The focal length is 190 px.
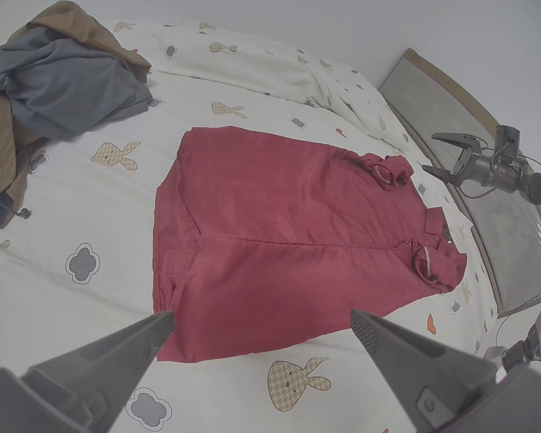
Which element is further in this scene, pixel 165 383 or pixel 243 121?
pixel 243 121

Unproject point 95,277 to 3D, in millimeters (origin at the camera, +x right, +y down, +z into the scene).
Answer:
(-190, 66, 150)

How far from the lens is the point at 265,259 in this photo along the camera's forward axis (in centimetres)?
21.6

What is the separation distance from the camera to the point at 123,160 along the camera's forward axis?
0.230 m

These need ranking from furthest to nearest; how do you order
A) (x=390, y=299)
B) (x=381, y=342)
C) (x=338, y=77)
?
(x=338, y=77) → (x=390, y=299) → (x=381, y=342)

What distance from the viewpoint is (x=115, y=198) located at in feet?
0.656

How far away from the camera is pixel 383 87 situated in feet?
3.429

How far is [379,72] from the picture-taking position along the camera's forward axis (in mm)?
959

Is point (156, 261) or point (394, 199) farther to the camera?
point (394, 199)

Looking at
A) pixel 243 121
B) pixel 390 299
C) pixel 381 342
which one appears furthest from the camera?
pixel 243 121

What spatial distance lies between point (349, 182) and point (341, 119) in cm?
30.3

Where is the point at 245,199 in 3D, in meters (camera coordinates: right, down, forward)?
(-0.034, -0.023, 0.258)

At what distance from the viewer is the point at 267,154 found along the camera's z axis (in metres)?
0.323

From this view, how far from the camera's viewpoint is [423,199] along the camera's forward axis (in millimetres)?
512

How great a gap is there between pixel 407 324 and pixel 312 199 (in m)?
0.277

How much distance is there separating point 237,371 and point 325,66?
1.164 metres

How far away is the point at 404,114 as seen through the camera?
0.958 metres

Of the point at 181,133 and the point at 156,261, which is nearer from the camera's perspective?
the point at 156,261

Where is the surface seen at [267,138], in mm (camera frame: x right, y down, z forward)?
(-5, -147, 342)

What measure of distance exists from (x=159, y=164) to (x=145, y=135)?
0.079 metres

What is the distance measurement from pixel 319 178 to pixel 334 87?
16.29 inches

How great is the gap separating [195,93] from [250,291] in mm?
444

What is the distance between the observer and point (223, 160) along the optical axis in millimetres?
280
